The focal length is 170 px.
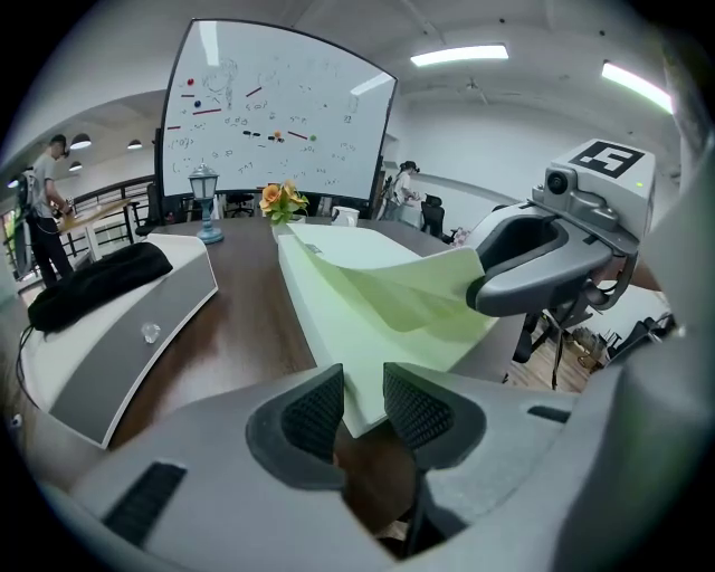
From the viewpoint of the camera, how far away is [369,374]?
12.0cm

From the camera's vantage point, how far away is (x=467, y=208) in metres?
2.593

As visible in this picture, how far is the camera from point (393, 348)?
13.6cm

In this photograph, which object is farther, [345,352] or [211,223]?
[211,223]

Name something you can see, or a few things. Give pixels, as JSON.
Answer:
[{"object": "lantern", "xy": [205, 201]}]

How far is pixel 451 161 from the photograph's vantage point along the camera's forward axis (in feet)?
8.116

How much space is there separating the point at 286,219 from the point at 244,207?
3897 millimetres

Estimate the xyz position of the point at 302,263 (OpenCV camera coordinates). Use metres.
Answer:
(-0.077, -0.026, 0.215)

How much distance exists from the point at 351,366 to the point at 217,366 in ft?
0.446

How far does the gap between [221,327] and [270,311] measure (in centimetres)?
6.5

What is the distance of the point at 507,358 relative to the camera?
0.201 metres

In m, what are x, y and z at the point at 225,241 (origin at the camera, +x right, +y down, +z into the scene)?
(-0.344, -0.104, 0.355)

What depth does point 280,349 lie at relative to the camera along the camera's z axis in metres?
0.166

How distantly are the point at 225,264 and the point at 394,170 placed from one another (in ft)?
13.742

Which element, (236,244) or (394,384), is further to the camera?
(236,244)

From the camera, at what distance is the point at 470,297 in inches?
3.38

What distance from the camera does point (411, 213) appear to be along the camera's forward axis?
2895mm

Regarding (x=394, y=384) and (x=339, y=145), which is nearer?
(x=394, y=384)
